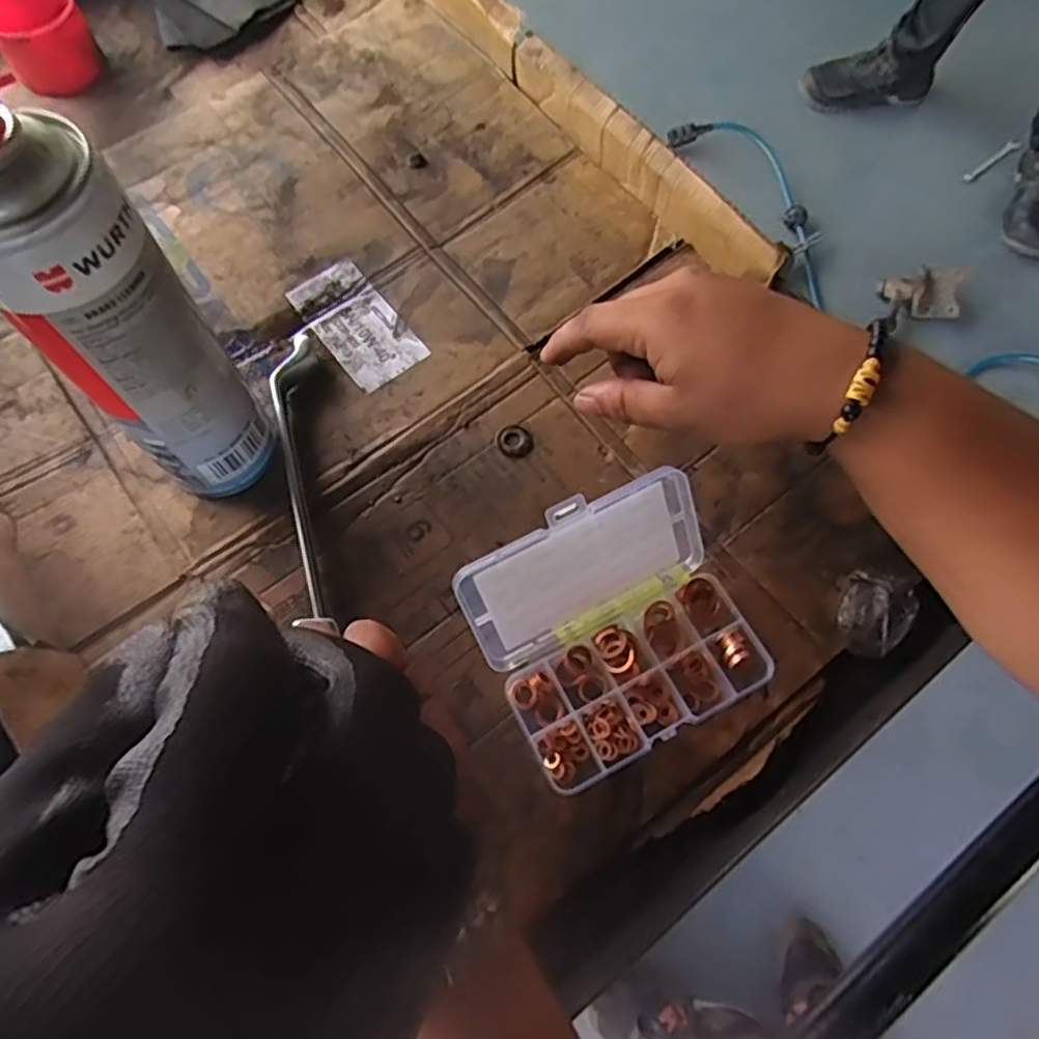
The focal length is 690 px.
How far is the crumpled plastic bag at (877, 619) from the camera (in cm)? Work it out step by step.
Edge pixels: (876, 570), (876, 659)
Actual size ~ 4.7 cm
Size in the image = 659 - 570 = 89 px
Depth = focal length * actual size / size in the image = 690 * 4.7 / 89 = 36.4 cm
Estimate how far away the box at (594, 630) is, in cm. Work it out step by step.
Edge pixels: (553, 505), (672, 737)
Actual size ~ 13.1 cm
Size in the image = sqrt((672 - 553)**2 + (737 - 505)**2) = 261 px
Depth = focal length * actual size / size in the image = 690 * 13.1 / 261 = 34.6 cm
